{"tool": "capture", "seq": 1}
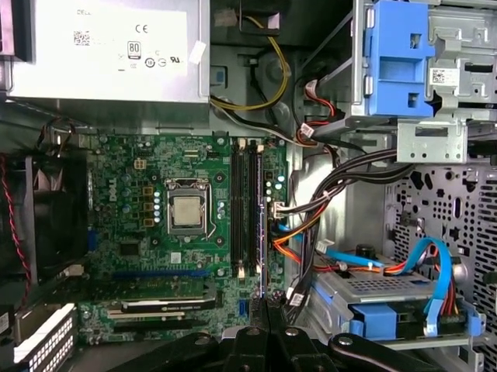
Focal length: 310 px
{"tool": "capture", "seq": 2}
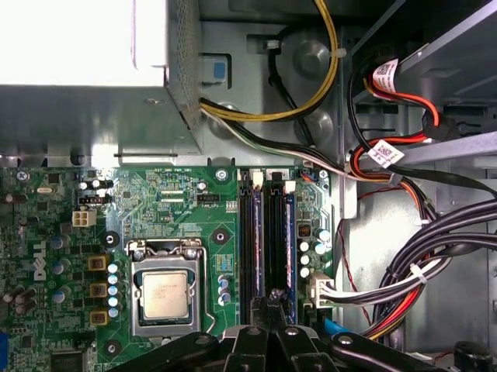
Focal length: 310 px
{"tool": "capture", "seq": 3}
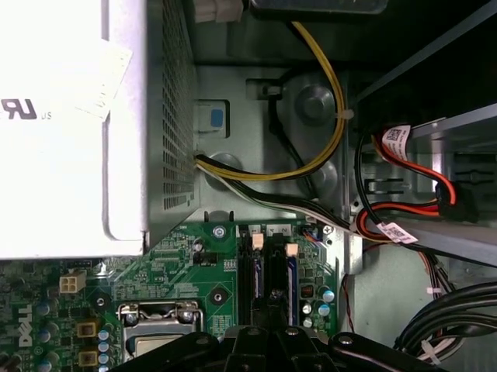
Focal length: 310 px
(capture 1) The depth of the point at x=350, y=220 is 40.9 cm.
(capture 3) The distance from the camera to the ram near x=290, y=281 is 18.9 cm.
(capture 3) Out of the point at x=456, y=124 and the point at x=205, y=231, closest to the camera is the point at x=456, y=124.
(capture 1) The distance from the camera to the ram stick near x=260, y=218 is 35.2 cm.
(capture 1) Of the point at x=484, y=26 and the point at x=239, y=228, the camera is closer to the point at x=484, y=26.
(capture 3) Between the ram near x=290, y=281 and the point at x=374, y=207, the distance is 6.7 cm.
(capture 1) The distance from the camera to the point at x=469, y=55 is 23.7 cm.
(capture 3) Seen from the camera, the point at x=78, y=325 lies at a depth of 18.7 cm.
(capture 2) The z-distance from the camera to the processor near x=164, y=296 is 20.6 cm.
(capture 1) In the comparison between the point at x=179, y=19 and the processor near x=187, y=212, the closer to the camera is the point at x=179, y=19.
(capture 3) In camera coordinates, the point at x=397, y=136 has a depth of 15.3 cm.
